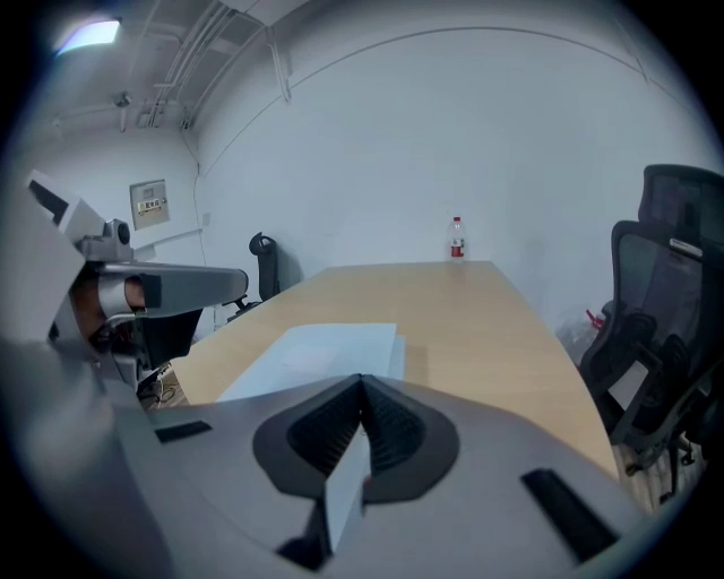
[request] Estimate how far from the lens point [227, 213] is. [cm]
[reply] It's 140.4 centimeters away.
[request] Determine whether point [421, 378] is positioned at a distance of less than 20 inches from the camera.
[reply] yes
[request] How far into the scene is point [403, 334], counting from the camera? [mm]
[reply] About 376 millimeters.
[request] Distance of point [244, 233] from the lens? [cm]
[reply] It's 139.8 centimeters away.
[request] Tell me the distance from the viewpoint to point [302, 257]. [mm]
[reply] The camera is 1224 millimeters from point [302, 257].
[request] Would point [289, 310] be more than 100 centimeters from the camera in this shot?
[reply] no
